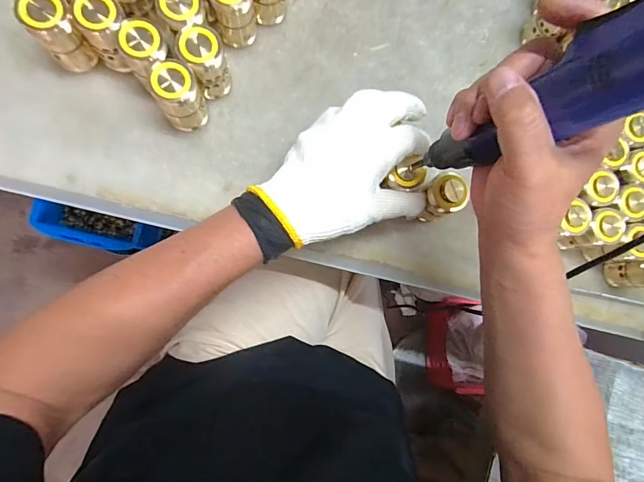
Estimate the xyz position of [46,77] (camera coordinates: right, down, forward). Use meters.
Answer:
(-0.255, -0.152, 0.393)

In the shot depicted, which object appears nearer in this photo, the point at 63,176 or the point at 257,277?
the point at 63,176

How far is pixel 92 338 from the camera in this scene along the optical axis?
0.925 feet

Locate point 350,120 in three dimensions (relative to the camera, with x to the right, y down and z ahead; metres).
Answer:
(0.026, -0.103, 0.337)

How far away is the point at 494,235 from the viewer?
264mm

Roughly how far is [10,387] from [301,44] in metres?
0.38

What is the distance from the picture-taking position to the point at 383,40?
0.43m

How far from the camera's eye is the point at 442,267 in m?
0.43

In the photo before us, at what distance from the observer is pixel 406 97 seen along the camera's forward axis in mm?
348

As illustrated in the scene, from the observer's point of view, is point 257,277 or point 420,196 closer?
point 420,196

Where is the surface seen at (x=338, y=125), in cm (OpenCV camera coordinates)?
(1.5, -9.7, 33.5)

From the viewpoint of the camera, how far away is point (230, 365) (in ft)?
1.43

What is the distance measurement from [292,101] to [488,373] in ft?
1.07

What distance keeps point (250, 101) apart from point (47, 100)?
0.602 feet

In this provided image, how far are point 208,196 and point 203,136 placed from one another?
2.38 inches

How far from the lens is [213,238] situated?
301 mm

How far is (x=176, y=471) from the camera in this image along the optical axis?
311 mm

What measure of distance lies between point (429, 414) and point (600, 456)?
87.4cm

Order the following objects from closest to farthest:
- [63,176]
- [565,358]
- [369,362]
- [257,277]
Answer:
[565,358], [63,176], [257,277], [369,362]

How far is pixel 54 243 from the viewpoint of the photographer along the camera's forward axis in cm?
115.6

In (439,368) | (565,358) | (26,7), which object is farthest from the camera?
(439,368)

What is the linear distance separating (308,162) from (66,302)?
0.665ft

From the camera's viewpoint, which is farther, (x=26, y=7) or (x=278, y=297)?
(x=278, y=297)
